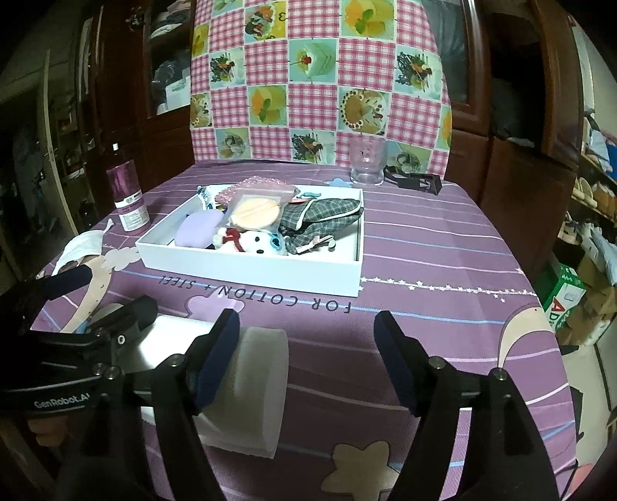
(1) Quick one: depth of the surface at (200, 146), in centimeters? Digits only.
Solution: 66.6
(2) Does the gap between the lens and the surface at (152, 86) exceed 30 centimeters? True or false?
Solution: true
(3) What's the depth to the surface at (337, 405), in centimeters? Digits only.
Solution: 13.4
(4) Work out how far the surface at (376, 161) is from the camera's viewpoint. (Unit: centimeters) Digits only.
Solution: 43.6
